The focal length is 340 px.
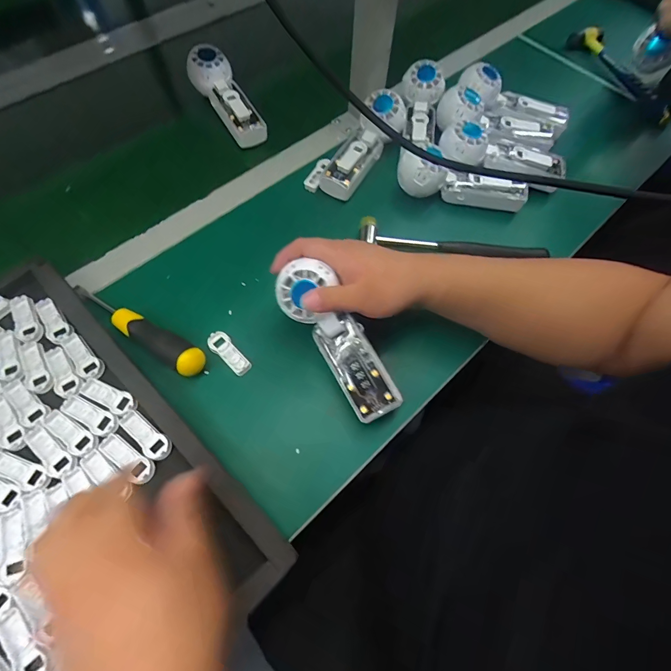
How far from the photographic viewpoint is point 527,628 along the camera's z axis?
31.1 cm

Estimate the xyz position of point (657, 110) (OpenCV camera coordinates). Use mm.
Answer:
(505, -352, 539)

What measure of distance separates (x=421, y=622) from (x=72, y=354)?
43.3 centimetres

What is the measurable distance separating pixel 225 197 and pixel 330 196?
0.141 metres

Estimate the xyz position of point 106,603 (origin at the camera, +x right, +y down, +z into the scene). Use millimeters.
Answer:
(-127, 149, 191)

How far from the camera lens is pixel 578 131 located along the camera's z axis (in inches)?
20.95

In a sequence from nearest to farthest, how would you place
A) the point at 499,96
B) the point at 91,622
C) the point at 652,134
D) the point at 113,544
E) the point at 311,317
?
1. the point at 91,622
2. the point at 113,544
3. the point at 311,317
4. the point at 499,96
5. the point at 652,134

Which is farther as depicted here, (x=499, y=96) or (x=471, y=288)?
(x=499, y=96)

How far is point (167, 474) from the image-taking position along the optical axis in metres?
0.322

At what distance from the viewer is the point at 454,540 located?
35.6 centimetres

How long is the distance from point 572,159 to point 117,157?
0.696 meters

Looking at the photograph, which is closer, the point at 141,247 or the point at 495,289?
the point at 495,289

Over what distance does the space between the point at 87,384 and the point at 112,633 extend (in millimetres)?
234

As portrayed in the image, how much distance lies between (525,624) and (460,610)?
0.056 meters

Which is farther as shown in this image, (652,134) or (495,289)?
(652,134)

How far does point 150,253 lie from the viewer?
0.424 meters

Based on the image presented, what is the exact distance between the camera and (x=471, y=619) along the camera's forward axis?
0.321 meters

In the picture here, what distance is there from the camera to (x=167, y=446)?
12.94 inches

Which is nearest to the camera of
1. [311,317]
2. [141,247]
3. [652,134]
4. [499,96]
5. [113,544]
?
[113,544]

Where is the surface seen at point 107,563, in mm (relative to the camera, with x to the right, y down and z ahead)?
(-133, 133, 201)

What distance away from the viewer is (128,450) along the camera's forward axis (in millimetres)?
323

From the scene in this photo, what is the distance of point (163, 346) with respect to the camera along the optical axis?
1.194ft

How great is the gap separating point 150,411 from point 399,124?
0.476 meters
